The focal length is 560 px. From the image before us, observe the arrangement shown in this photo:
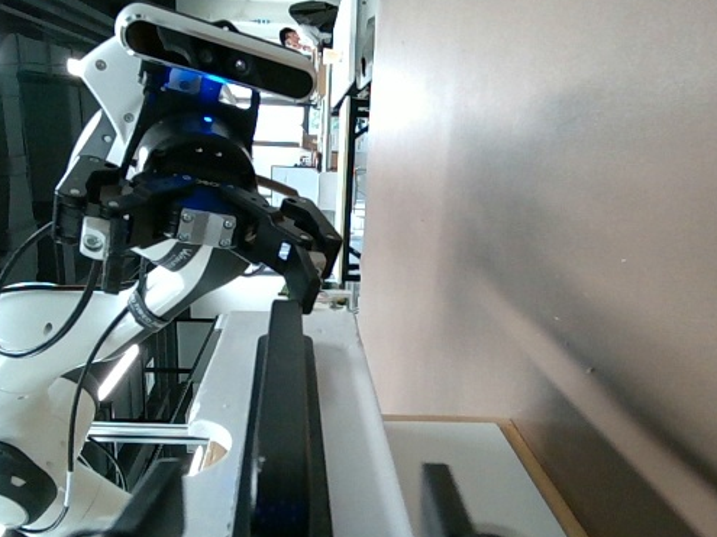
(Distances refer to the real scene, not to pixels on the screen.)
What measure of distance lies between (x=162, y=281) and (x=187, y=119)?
0.162 m

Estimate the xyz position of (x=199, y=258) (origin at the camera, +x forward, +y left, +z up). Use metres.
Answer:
(0.421, 0.121, 0.008)

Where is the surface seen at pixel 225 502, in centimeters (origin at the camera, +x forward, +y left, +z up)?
(19.1, 4.6, -8.2)

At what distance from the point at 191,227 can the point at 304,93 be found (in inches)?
4.26

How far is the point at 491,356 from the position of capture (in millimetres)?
449

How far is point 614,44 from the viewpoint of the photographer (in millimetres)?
284

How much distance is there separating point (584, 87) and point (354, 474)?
9.64 inches

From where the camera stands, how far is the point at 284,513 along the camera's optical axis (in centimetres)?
13.3

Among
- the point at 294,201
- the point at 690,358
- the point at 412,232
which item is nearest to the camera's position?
the point at 690,358

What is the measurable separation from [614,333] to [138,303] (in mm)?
375

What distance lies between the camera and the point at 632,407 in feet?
0.842

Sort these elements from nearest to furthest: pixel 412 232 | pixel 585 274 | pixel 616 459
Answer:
pixel 616 459
pixel 585 274
pixel 412 232

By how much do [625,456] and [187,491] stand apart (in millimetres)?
197

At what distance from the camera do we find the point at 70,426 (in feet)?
1.701

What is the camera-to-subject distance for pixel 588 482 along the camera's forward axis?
292 millimetres

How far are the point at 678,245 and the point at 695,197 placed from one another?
0.020 m

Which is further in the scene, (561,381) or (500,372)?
(500,372)

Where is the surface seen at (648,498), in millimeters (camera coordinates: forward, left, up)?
(242, -125, -100)

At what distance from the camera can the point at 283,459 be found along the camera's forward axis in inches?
5.78

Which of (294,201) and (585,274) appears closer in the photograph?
(585,274)

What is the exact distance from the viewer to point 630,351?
0.260m

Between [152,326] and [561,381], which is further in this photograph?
[152,326]

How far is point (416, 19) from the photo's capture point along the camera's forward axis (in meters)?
0.807
